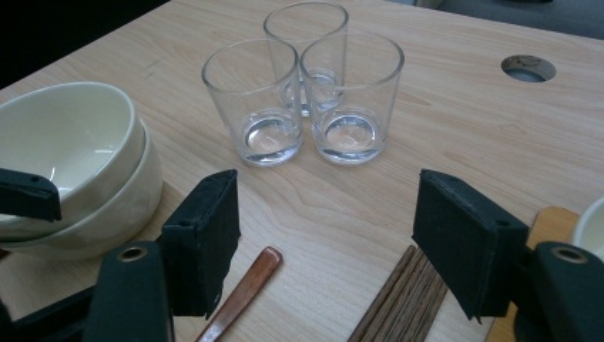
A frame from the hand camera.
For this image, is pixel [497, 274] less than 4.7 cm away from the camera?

No

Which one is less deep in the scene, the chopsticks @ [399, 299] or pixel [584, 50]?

The chopsticks @ [399, 299]

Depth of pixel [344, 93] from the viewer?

20.4 cm

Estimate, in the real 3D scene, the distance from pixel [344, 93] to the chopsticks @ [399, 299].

13.6 cm

